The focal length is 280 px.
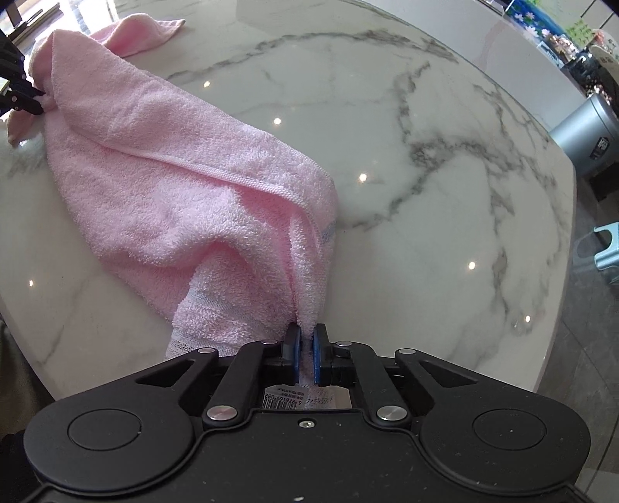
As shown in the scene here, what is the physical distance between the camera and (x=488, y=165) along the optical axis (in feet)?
0.794

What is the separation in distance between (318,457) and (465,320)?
19.4cm

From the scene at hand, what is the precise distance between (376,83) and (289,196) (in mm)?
197

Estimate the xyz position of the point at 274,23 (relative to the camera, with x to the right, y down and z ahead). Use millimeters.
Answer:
(-39, -281, 259)

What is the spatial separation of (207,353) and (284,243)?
0.070m

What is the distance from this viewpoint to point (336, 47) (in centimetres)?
25.7

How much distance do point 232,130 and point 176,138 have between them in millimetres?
37

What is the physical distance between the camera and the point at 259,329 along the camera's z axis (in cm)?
13.8

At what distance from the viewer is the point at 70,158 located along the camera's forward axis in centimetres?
15.3

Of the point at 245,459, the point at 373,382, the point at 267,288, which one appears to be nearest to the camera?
the point at 245,459

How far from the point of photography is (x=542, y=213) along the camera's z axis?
0.241 metres

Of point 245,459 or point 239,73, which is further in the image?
point 239,73

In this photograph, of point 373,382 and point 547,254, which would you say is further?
point 547,254

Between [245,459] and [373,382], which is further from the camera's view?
[373,382]

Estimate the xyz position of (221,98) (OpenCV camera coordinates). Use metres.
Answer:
(-0.075, -0.142, 0.218)

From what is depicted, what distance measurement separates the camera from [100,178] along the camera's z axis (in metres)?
0.154

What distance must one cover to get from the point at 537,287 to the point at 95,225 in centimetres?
36.7

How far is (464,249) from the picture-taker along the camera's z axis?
0.695ft

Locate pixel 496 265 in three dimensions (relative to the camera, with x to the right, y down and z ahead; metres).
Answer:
(0.164, 0.005, 0.213)

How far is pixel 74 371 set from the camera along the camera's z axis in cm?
14.9

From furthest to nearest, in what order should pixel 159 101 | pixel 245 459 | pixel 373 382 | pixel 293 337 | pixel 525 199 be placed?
pixel 525 199, pixel 159 101, pixel 293 337, pixel 373 382, pixel 245 459

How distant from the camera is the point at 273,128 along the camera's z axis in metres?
0.216

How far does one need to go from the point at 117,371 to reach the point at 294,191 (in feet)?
0.541
